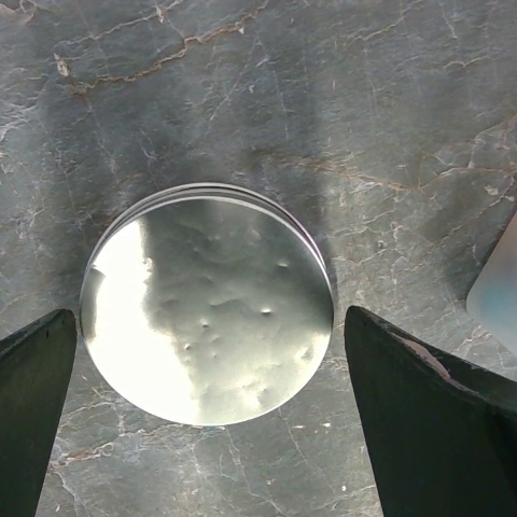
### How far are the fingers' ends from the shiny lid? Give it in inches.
0.3 inches

